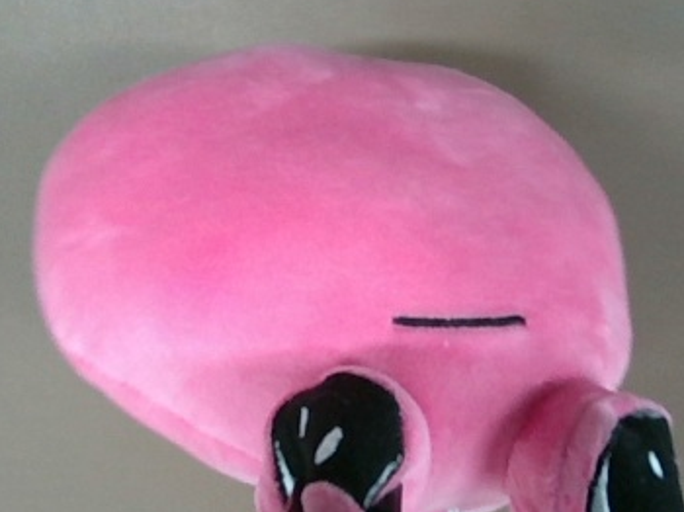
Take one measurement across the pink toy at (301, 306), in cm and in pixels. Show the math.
Actual size ≈ 15.7 cm
Opposite edges: (36, 255), (623, 368)
Size in the image = √((623 - 36)² + (368 - 255)²) = 598 px
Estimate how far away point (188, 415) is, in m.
0.177
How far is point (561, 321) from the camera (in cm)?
18.3
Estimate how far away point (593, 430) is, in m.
0.156
